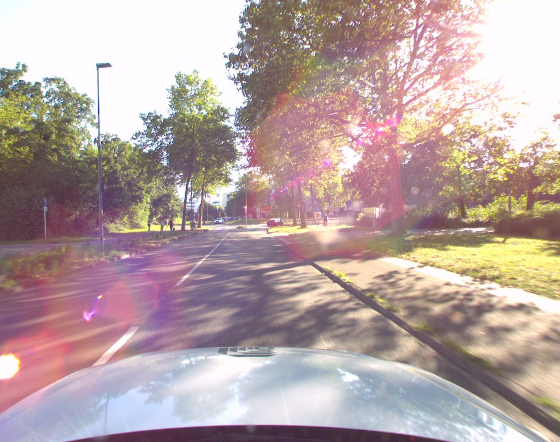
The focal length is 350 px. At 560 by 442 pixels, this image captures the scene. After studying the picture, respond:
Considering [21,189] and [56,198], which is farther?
[56,198]

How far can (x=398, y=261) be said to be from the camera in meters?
11.3

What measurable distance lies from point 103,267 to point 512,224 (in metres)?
21.9

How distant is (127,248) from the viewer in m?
15.6

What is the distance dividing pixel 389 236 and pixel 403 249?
600cm

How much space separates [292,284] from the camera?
25.8 ft

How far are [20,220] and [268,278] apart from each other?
2350cm

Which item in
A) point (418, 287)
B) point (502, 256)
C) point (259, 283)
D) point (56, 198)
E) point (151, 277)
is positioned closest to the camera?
point (418, 287)

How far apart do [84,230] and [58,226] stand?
15.7 ft

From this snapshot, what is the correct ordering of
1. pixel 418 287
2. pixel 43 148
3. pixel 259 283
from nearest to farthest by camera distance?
pixel 418 287 < pixel 259 283 < pixel 43 148

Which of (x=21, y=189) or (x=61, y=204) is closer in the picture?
(x=21, y=189)

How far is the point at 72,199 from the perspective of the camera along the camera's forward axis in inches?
1209

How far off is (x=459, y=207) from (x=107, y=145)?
48.8 m

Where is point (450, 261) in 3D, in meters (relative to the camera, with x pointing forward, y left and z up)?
(10.36, -4.68, -1.12)

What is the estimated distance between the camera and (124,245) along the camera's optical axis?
17.0 m

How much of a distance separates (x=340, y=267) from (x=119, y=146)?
5756 centimetres

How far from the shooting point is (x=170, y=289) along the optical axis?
7.00 metres

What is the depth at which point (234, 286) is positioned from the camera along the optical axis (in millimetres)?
7487

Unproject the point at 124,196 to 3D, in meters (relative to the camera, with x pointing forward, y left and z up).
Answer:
(43.88, 20.97, 3.20)

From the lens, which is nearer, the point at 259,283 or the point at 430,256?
the point at 259,283

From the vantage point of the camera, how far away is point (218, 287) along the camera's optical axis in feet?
24.2

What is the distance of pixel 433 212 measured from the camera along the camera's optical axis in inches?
1242

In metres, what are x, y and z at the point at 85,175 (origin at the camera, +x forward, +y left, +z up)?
(35.39, 21.38, 4.92)
